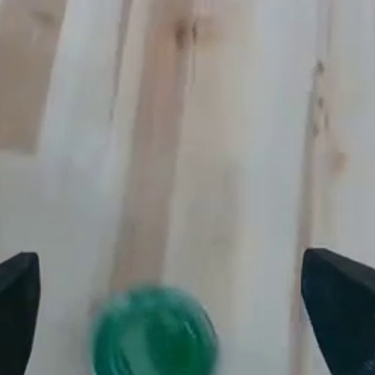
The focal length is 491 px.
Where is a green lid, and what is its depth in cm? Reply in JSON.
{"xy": [153, 351], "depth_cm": 16.4}
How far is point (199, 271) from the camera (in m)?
0.285
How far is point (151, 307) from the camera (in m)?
0.169
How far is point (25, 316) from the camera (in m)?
0.095
